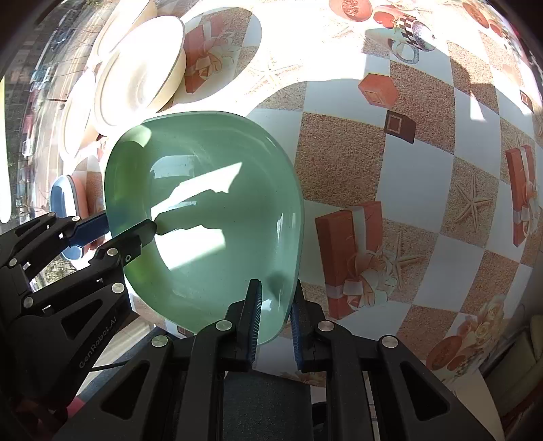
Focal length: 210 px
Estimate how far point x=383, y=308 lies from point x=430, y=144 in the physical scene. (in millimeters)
160 mm

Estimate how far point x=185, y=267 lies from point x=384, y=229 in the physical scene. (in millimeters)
171 mm

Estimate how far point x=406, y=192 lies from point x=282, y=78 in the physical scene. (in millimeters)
145 mm

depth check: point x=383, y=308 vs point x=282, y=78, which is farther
point x=383, y=308

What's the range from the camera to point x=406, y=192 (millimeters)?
148 mm

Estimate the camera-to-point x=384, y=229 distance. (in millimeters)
161 mm

